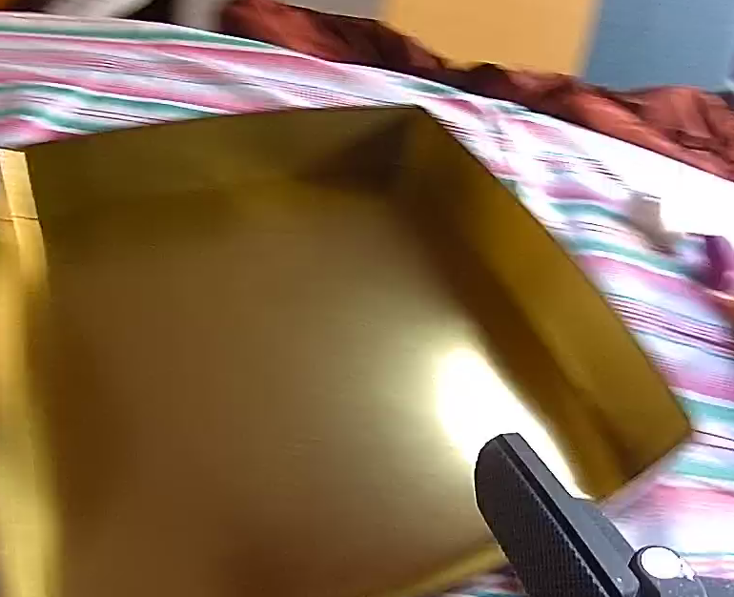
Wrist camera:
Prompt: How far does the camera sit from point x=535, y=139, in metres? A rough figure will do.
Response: Roughly 0.51 m from the viewpoint.

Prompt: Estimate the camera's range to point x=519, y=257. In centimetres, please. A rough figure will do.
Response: I'd estimate 34 cm.

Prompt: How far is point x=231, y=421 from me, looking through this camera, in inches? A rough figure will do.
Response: It's about 10 in away.

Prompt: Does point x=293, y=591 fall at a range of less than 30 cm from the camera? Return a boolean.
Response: True

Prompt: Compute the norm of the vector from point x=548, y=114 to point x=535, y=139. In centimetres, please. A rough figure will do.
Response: Just about 8 cm.

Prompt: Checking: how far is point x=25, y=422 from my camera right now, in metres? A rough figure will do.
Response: Close to 0.21 m.

